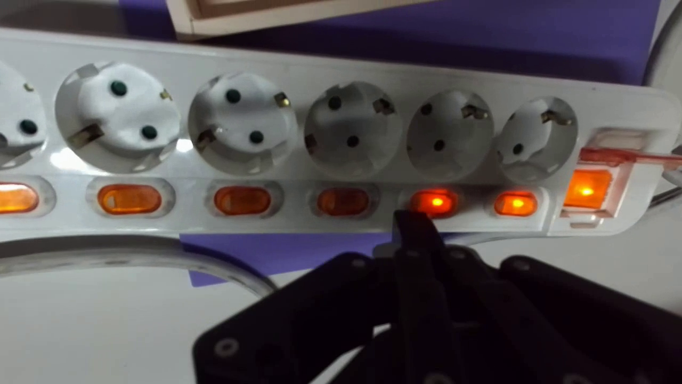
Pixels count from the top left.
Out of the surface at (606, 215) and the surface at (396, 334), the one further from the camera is the surface at (606, 215).
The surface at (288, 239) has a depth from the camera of 20.8 centimetres.
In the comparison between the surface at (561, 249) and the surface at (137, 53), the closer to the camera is the surface at (137, 53).
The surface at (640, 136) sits 18.2 centimetres from the camera.
